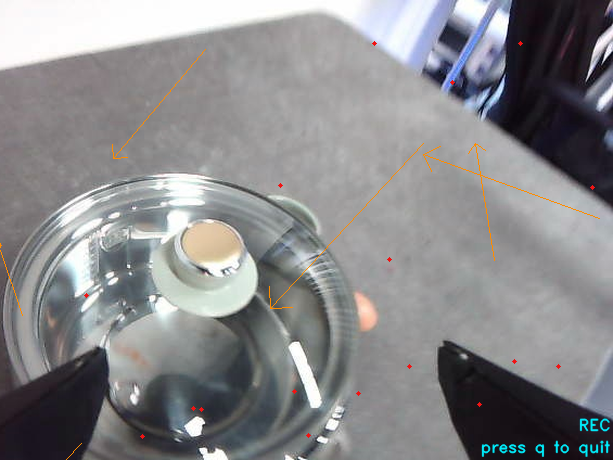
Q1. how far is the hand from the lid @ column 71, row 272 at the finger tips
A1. 0.270 m

